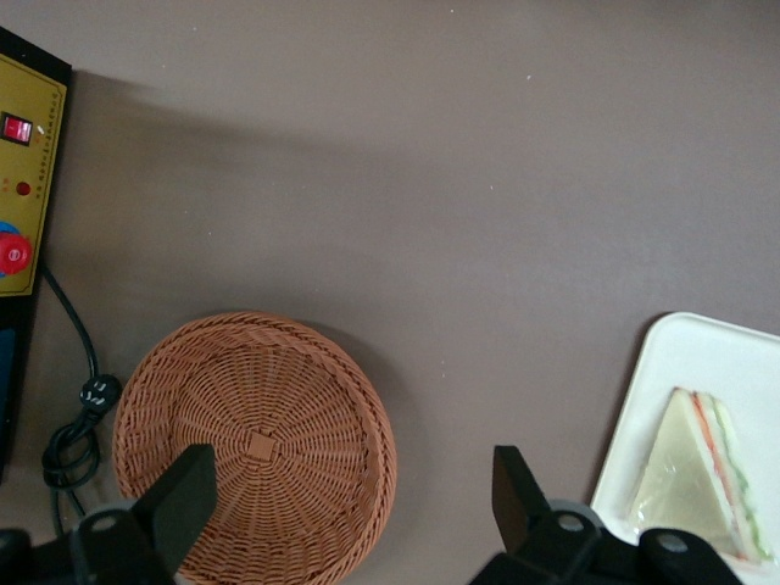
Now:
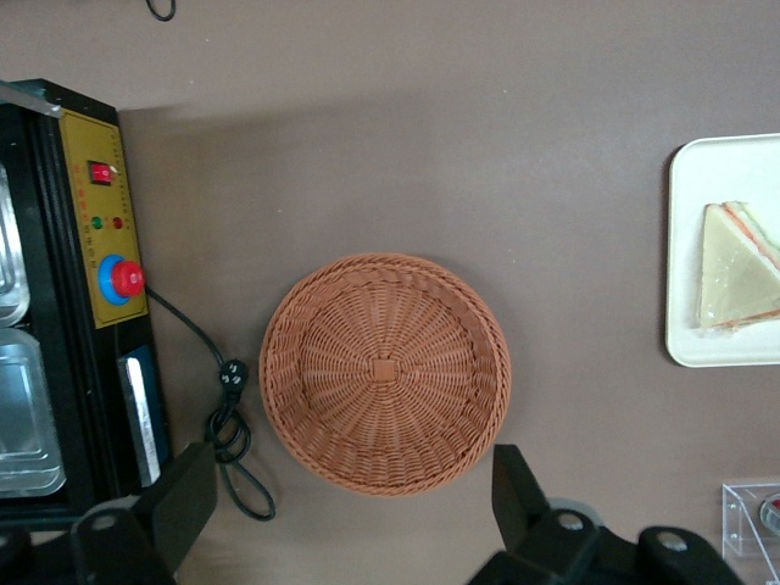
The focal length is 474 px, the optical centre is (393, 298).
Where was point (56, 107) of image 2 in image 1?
out of view
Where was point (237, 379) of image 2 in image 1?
[99, 400]
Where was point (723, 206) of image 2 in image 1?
[693, 396]
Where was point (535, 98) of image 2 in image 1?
[522, 206]
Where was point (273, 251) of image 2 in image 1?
[189, 274]
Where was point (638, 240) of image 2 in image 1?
[587, 400]
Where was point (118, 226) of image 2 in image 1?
[23, 192]
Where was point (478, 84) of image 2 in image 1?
[464, 171]
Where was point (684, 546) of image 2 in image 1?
on the gripper
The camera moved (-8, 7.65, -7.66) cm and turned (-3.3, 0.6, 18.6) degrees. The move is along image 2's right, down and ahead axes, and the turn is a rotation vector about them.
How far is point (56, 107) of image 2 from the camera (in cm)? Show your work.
Same point in image 1: out of view, so can't triangulate
Depth by eye: about 45.7 cm
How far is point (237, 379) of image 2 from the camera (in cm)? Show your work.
Same point in image 1: (99, 400)
Lens distortion: small
Without the rotation = (99, 400) rotated by (3.3, -0.6, -18.6) degrees = (140, 461)
Disparity in x = 140 - 237 = -97 px
Pixels from centre = 140 - 393 = -253 px
Depth = (focal length * move right - pixels from centre * move ahead) / disparity = (474 * (-8) - (-253) * (-7.66)) / (-97) = (-3792 - 1937.98) / (-97) = -5729.98 / (-97) = 59.1 cm
